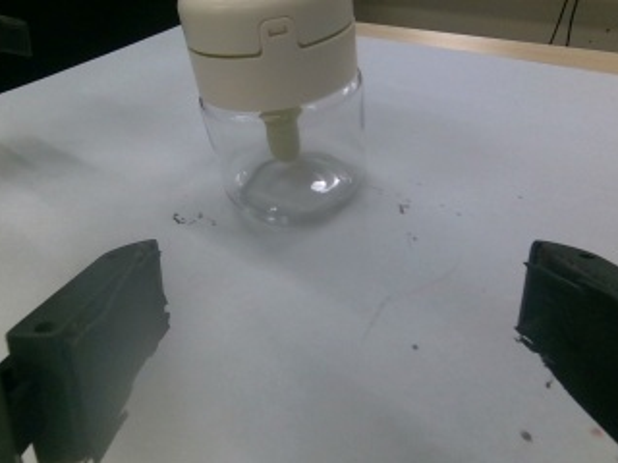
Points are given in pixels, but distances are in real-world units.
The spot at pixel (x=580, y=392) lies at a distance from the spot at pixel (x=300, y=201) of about 0.164m.
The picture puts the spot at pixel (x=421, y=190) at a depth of 0.240m.
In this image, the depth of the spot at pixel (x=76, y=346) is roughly 0.061m.
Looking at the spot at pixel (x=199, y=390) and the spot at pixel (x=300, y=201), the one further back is the spot at pixel (x=300, y=201).
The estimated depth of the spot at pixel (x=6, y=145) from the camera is 0.355m.
